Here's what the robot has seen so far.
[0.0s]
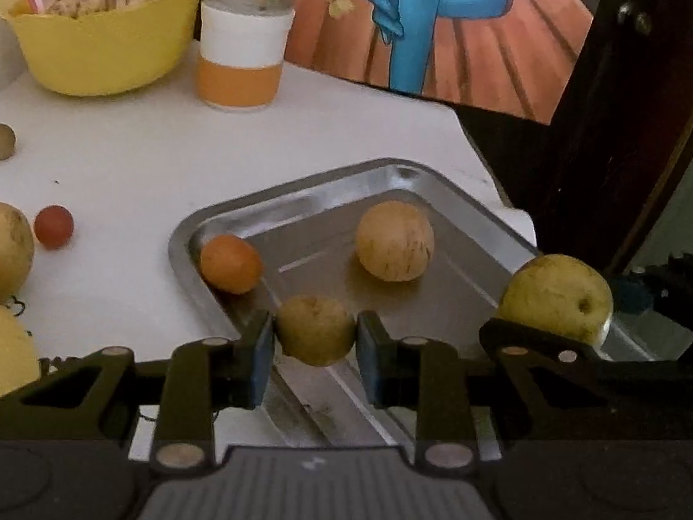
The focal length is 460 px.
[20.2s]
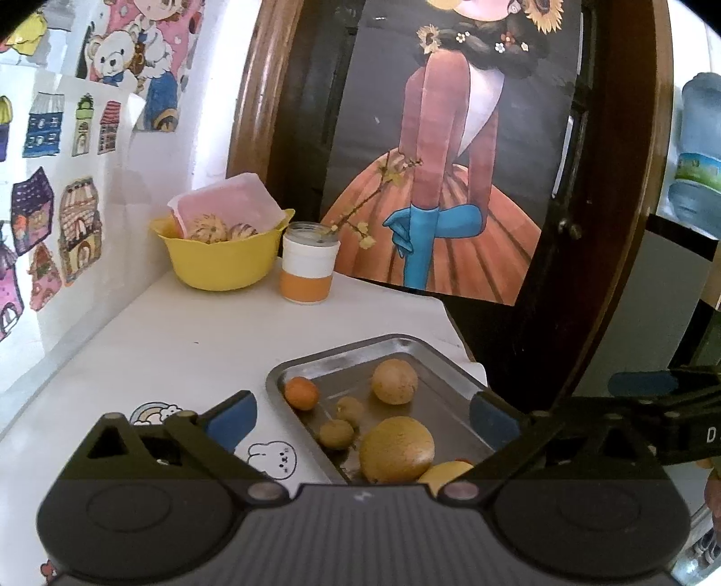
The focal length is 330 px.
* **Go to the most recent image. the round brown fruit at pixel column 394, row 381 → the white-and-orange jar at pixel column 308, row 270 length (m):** 0.223
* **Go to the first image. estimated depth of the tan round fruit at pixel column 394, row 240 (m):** 0.243
